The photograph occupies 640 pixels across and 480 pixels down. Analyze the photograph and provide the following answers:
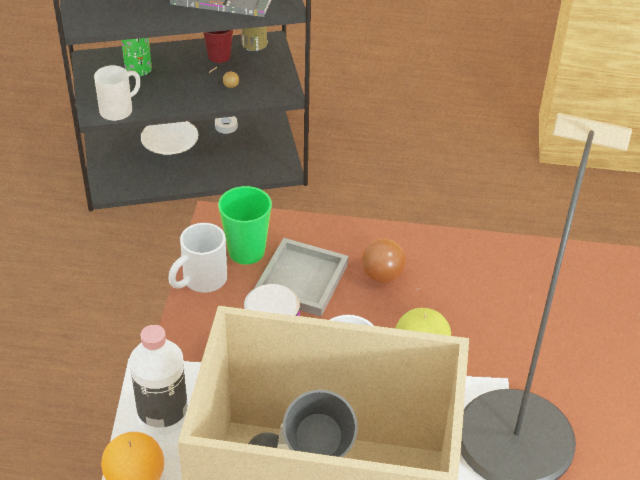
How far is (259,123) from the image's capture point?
3051mm

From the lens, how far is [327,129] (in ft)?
10.06

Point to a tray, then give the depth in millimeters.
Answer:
(306, 273), 1680 millimeters

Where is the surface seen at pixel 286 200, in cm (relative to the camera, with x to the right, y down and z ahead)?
(-8.6, -10.1, 285.7)

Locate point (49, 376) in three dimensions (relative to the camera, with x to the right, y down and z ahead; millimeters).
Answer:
(-590, 297, 2436)

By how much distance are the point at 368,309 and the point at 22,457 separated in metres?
1.00

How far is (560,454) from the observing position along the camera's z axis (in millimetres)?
1438

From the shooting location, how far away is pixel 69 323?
2.55 meters

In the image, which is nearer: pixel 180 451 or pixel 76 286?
pixel 180 451

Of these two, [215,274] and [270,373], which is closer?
[270,373]

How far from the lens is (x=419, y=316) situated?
1.53 m

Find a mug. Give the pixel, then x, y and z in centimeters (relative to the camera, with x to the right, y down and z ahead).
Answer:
(201, 265), at (-17.1, 3.7, 161.2)

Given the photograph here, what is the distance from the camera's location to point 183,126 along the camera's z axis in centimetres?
301.1

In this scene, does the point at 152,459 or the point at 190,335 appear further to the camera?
the point at 190,335

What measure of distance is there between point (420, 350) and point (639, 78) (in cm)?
166.7

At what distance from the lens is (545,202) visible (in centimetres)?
287.2

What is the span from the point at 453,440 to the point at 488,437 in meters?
0.26

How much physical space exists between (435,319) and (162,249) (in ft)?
4.30

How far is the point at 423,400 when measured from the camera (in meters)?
1.39
